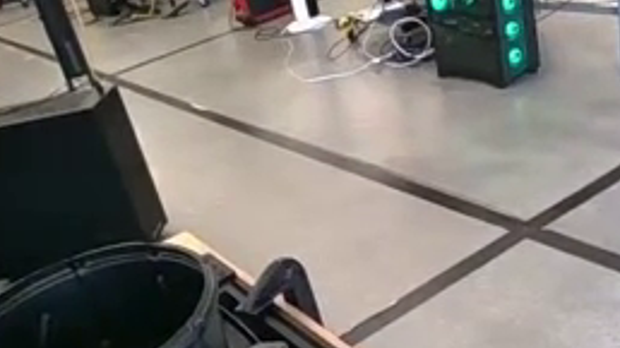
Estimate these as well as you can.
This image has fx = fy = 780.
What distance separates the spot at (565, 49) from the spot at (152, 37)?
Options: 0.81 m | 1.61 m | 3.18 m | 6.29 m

3.18 m

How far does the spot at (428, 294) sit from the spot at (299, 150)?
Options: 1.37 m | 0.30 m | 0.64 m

1.37 m

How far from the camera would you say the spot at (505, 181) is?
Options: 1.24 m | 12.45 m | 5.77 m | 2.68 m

2.68 m

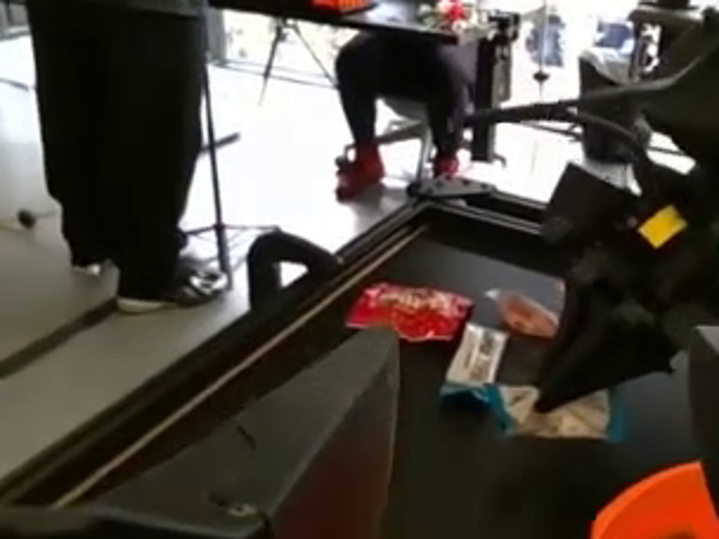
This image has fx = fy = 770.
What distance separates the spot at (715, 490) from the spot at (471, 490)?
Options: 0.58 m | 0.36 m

0.36 m

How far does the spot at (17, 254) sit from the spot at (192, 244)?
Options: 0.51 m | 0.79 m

0.51 m

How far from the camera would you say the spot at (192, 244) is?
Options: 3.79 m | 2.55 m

2.55 m

